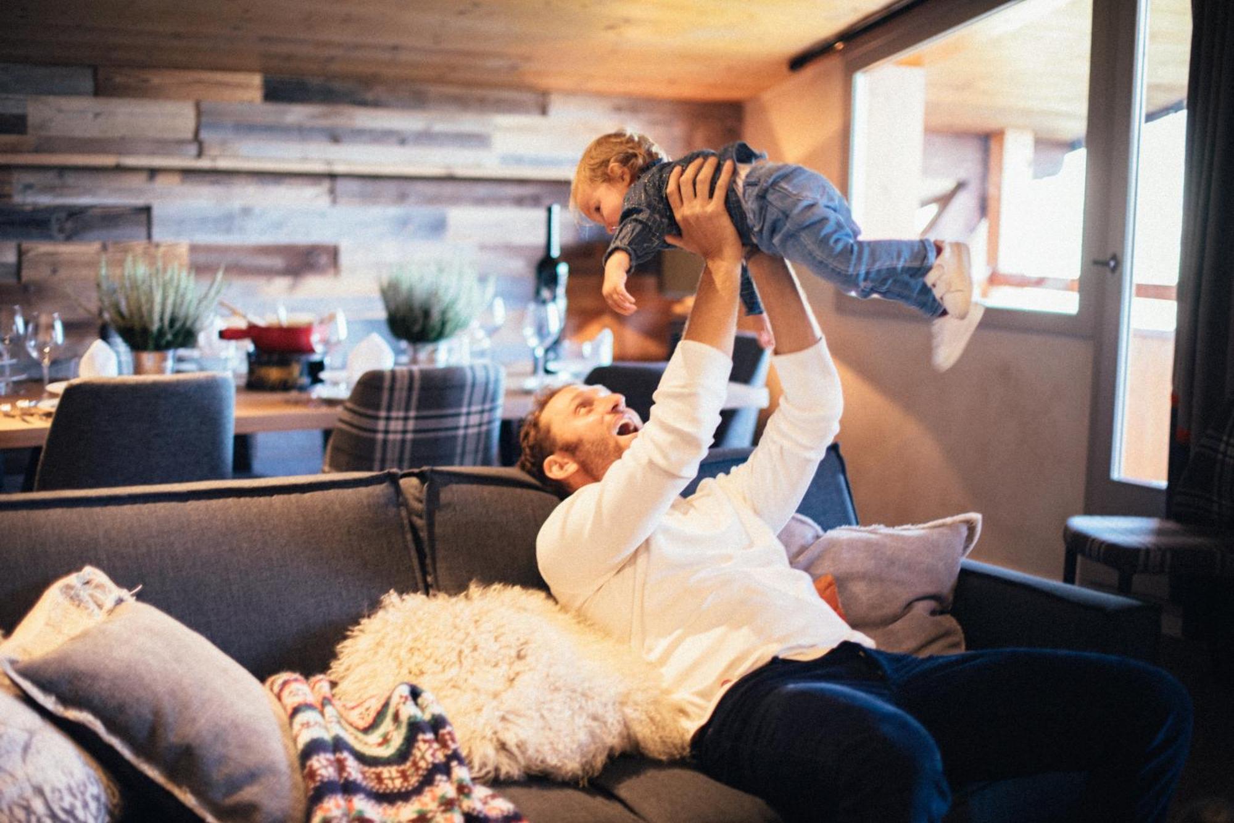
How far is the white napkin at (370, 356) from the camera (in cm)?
348.6
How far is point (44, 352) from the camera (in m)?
3.227
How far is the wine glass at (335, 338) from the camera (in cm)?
364.6
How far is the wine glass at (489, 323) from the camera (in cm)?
414.5
